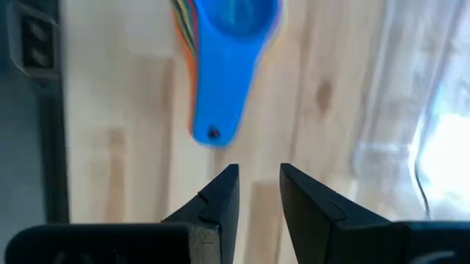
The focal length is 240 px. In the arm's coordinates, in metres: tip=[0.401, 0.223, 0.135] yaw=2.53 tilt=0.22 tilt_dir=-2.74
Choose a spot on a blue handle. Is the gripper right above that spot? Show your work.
Blue handle: at (213, 125)
Where the gripper would land: (233, 128)
Offset right in the image ≈ -0.022 m
Offset up in the image ≈ 0.012 m
Image right, in the arm's axes = (cos(yaw), sin(yaw)) = (cos(2.53), sin(2.53)) = (-0.819, 0.574)
Image up, in the arm's axes = (-sin(yaw), cos(yaw)) = (-0.574, -0.819)
Move = offset right × image right + offset up × image up = -0.022 × (-0.819, 0.574) + 0.012 × (-0.574, -0.819) = (0.011, -0.022) m
Target = tip + move = (0.401, 0.223) + (0.011, -0.022) = (0.412, 0.201) m
Distance to move = √(0.011² + (-0.022)²) = 0.025 m
Lined up (within 0.02 m)? 0.025 ≥ 0.02, so no
